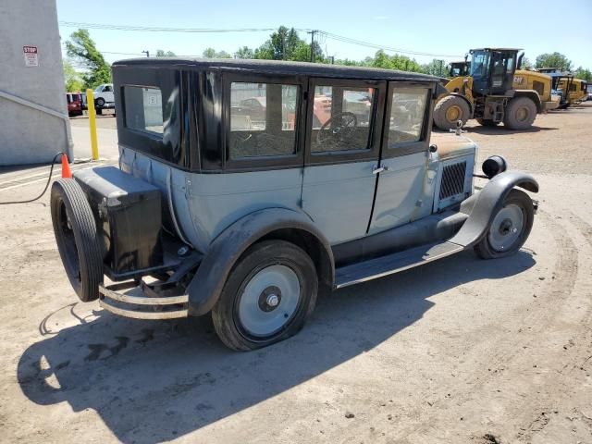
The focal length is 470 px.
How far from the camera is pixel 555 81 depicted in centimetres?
2989

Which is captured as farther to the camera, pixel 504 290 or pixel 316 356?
pixel 504 290

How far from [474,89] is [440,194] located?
14.9 m

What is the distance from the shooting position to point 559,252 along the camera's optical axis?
18.4 ft

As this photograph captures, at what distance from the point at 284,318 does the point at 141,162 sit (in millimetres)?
1727

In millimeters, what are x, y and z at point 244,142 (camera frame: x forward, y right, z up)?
(3314, -363, 559)

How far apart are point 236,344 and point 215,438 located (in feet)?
2.73

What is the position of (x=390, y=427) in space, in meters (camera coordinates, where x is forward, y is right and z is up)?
(2.77, 0.56, -1.21)

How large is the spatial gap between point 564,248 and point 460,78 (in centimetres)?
1396

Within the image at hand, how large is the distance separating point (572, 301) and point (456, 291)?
1.03 meters

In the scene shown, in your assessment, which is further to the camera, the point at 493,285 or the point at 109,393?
the point at 493,285

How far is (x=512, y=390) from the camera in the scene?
3.10 meters

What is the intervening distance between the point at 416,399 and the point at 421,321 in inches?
41.8

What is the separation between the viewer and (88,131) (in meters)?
17.2

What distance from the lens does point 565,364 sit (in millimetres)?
3385

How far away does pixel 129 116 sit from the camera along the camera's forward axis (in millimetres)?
4035

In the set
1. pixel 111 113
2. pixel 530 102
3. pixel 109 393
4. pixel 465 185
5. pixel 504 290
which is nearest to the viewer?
pixel 109 393

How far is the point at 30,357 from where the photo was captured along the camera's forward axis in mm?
3373

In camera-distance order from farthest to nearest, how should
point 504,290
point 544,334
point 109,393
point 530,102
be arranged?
point 530,102
point 504,290
point 544,334
point 109,393

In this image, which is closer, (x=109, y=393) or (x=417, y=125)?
(x=109, y=393)

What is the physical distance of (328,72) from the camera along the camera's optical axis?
3.48 metres

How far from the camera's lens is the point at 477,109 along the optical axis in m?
18.5

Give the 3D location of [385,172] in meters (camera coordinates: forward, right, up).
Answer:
(4.16, 0.79, 0.44)
